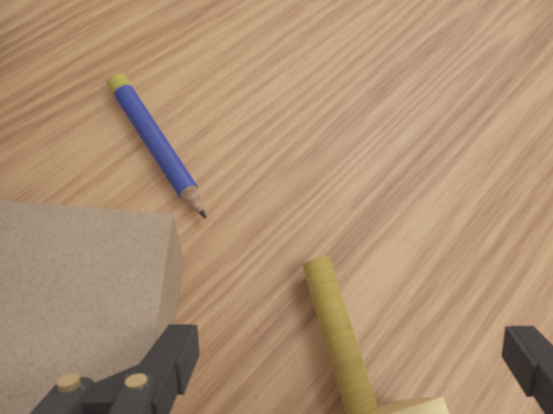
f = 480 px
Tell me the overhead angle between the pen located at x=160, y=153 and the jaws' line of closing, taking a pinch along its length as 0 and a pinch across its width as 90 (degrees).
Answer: 54
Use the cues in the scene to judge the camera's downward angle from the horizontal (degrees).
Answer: 66
